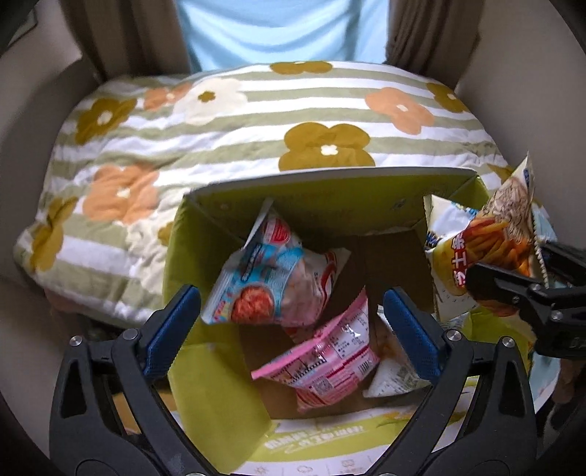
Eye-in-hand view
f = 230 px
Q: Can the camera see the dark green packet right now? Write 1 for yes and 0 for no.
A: 0
Q: How far does the camera sit from the point at (123, 223)?
A: About 47.1 cm.
Q: Find the distance between the blue-and-red packet at pixel (271, 278) and the camera.
A: About 17.3 cm.
Q: Point to a pink packet, then give the depth in cm.
A: (322, 363), 16.0 cm
Q: depth of the green carton at pixel (205, 278)
A: About 18.7 cm.
